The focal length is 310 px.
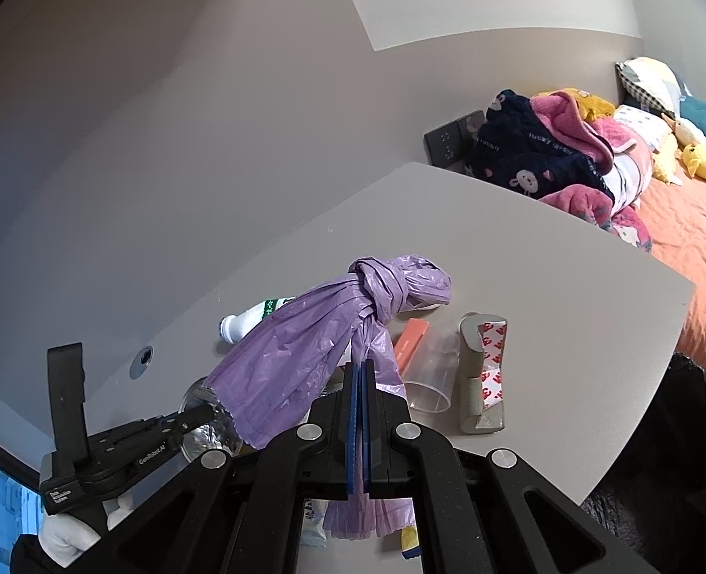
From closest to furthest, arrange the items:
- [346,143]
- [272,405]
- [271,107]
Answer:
[272,405] < [271,107] < [346,143]

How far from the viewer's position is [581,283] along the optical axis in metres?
0.232

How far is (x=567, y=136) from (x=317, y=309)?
523 mm

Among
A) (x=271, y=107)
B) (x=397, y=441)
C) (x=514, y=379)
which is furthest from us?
(x=271, y=107)

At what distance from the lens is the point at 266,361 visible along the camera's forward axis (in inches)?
5.37

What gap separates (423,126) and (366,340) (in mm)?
502

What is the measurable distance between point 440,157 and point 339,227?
0.269m

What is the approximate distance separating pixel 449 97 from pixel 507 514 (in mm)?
626

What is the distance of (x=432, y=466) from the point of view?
6.1 centimetres

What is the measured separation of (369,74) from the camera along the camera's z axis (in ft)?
1.330

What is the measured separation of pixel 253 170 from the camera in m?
0.404

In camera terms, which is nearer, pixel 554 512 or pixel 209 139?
pixel 554 512

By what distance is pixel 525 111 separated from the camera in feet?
1.333

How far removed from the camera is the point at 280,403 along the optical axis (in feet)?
0.425

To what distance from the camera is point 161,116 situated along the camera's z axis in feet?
0.978

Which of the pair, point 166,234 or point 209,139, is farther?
point 166,234

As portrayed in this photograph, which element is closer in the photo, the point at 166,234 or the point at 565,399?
the point at 565,399

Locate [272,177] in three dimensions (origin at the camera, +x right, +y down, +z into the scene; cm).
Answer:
(-11.9, -16.3, 42.4)

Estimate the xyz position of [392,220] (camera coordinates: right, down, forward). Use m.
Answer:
(0.053, -0.090, 0.410)

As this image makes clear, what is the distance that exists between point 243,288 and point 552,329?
1.280ft

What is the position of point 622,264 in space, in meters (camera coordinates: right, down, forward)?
(0.273, -0.025, 0.221)

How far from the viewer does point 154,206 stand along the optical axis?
1.156 feet

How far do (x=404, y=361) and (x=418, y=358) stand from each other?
0.079 ft
